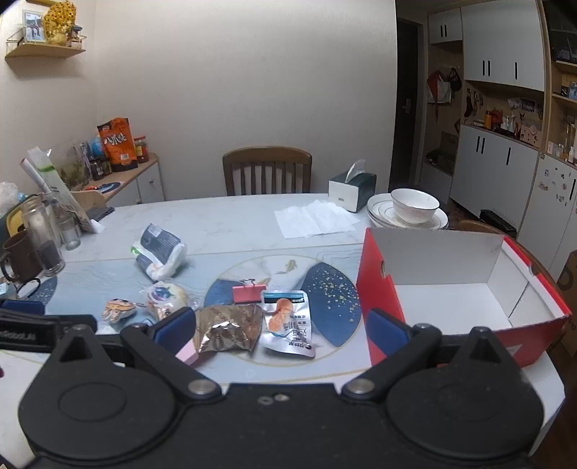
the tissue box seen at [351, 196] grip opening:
8.8 centimetres
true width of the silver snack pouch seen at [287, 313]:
6.2 centimetres
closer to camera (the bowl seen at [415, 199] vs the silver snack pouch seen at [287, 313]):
The silver snack pouch
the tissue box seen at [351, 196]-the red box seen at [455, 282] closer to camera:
The red box
